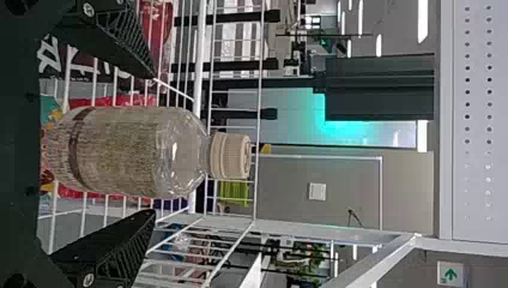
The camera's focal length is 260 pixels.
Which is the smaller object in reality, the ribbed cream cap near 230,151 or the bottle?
the ribbed cream cap

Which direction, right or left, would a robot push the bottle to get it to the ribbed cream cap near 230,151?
right

